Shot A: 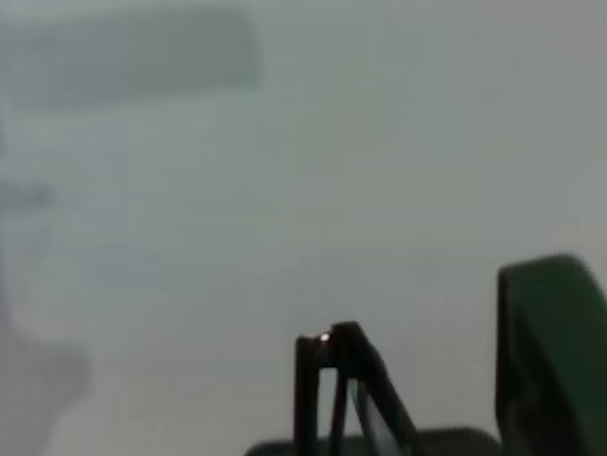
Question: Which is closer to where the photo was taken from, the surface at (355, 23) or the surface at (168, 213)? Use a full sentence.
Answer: Comparing the surface at (355, 23) and the surface at (168, 213), the smaller distance from the camera belongs to the surface at (168, 213).

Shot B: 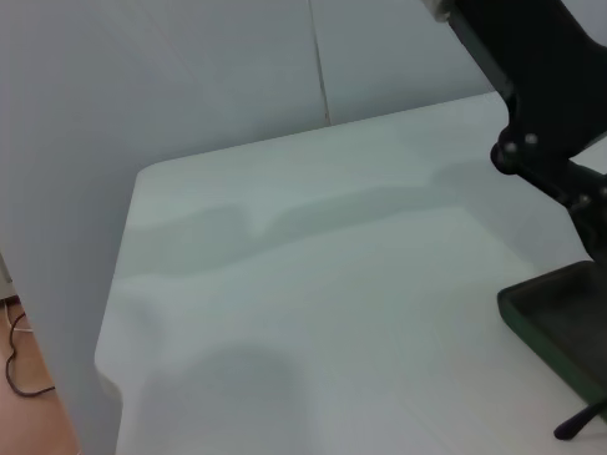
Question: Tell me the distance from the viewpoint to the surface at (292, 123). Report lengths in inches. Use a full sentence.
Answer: Measured from the camera, the surface at (292, 123) is 32.4 inches away.

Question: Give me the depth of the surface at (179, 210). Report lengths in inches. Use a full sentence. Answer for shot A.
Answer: The depth of the surface at (179, 210) is 14.6 inches.

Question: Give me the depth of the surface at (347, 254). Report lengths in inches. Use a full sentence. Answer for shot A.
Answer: Along the camera's viewing axis, the surface at (347, 254) is 14.7 inches out.

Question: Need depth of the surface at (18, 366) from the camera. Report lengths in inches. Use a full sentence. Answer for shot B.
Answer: The depth of the surface at (18, 366) is 72.1 inches.

